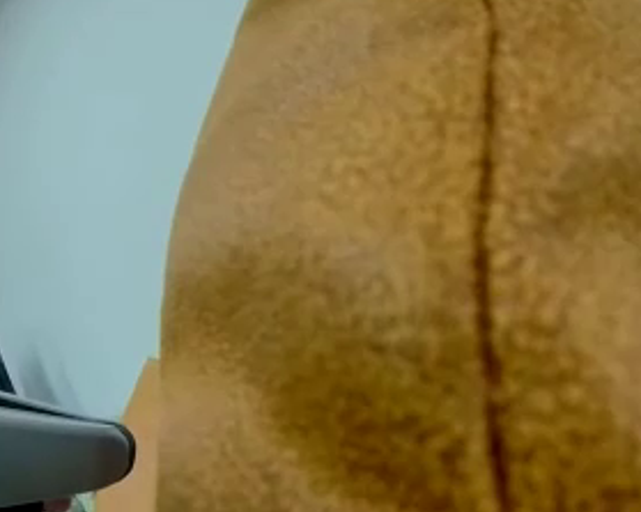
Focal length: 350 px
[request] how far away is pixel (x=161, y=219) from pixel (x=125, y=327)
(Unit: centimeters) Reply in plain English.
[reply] 40.9 cm
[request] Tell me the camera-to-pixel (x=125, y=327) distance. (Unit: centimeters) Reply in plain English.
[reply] Somewhere near 108.8 cm.
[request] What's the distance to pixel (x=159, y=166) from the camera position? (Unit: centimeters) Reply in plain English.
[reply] It's roughly 90.0 cm from the lens.
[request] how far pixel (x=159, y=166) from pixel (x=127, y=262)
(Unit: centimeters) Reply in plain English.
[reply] Estimated: 30.6 cm.
